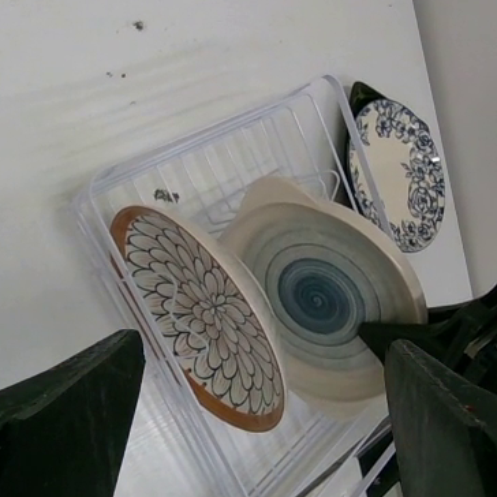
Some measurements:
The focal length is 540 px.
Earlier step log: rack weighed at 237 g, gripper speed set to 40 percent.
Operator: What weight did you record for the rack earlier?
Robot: I recorded the rack's weight as 237 g.
Operator: What is the Euclidean distance from the gripper fingertips to the brown-and-white radial-patterned plate at (204, 318)? Roughly is fine.
Robot: about 32 cm
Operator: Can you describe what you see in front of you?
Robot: I see a clear rack on a white surface holding a petal-patterned plate and a cream dish with a swirl, with a floral-rimmed oval dish beside the rack and dark gripper fingers at the edges.
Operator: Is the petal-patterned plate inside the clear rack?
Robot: Yes, the petal-patterned plate is in the clear rack.
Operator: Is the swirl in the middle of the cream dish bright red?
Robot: No, the swirl in the middle of the cream dish is blue.
